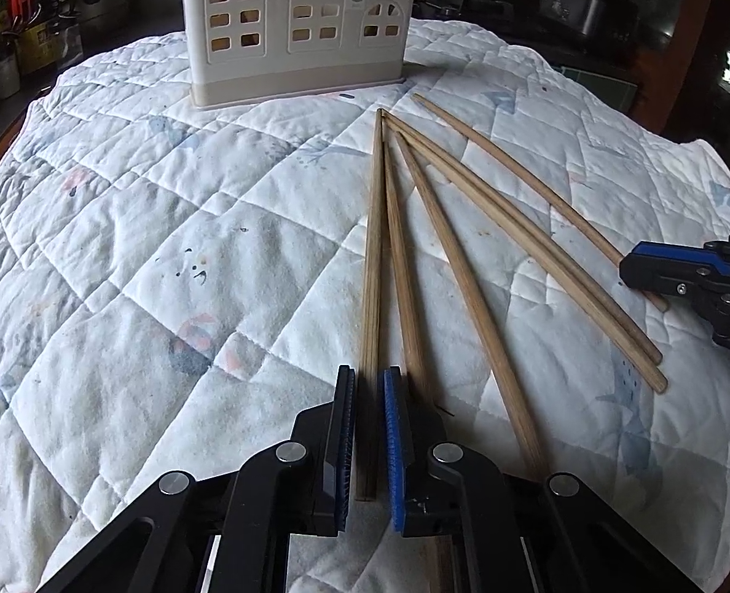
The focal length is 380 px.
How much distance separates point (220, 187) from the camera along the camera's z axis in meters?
0.186

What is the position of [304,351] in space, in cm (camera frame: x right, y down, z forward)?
(-2.2, 1.9, 13.3)

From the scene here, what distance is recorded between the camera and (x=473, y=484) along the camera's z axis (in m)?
0.064

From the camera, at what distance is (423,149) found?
0.217m

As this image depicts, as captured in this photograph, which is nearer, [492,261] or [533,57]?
[492,261]

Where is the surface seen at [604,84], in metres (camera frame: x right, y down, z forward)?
(0.680, -0.594, 0.789)

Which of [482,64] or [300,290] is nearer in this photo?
[300,290]

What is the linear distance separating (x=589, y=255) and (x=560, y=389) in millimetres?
91

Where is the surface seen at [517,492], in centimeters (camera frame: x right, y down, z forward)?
(3.1, 4.1, 6.7)

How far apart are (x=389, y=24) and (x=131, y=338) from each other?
0.295 metres

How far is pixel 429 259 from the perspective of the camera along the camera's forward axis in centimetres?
16.4

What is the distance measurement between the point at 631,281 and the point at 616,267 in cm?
2.0

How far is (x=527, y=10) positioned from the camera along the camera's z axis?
101.6 centimetres

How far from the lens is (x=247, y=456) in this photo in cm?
10.7

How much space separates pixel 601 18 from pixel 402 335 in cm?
115.8

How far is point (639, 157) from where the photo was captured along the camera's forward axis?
28.3cm

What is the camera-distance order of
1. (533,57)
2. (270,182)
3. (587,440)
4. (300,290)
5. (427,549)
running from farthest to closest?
(533,57), (270,182), (300,290), (587,440), (427,549)

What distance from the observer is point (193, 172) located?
0.195m

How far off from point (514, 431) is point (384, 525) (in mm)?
54

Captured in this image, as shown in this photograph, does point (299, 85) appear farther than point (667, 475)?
Yes

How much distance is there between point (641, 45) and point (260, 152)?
1299mm

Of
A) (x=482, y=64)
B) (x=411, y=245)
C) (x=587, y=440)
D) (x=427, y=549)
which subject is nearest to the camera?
(x=427, y=549)

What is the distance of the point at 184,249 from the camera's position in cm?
15.8
